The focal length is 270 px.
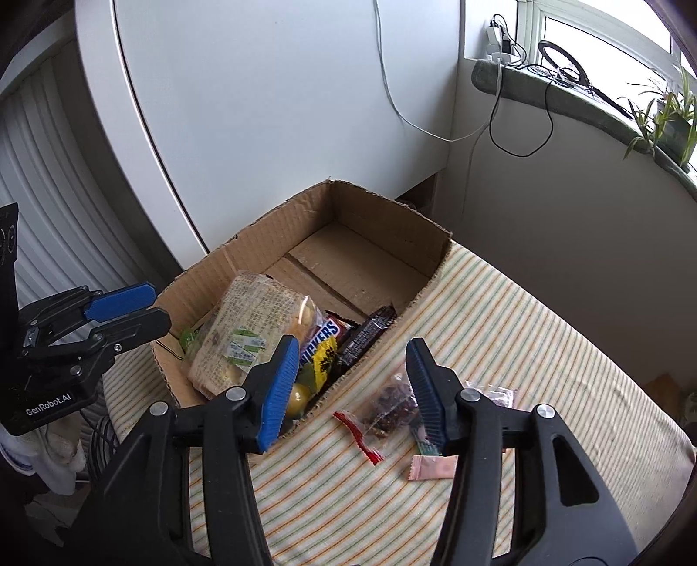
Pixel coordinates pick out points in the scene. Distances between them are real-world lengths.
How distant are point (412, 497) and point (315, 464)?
0.081m

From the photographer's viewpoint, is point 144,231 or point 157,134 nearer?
point 157,134

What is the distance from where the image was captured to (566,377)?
189 millimetres

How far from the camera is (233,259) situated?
0.256 m

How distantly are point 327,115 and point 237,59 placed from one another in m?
0.159

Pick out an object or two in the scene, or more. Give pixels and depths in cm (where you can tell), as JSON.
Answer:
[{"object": "clear dried-fruit packet", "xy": [392, 407]}, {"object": "cardboard box", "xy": [392, 227], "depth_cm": 27.8}]

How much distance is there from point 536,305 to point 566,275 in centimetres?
43.1

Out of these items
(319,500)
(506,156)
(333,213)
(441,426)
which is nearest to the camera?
(441,426)

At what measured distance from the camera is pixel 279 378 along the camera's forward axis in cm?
8.9

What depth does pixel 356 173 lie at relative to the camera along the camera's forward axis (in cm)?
44.4

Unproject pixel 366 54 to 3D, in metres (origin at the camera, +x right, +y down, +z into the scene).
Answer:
(0.024, -0.326, 0.297)

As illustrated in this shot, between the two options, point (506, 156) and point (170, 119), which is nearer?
point (170, 119)

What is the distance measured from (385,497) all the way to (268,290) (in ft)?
0.618

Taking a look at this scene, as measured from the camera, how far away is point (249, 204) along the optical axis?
33.0 cm

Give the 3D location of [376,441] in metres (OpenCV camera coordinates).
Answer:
(0.020, 0.126, 0.175)

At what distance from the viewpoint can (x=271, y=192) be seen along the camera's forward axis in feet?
1.130

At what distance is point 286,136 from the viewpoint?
0.308m

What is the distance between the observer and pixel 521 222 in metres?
0.555
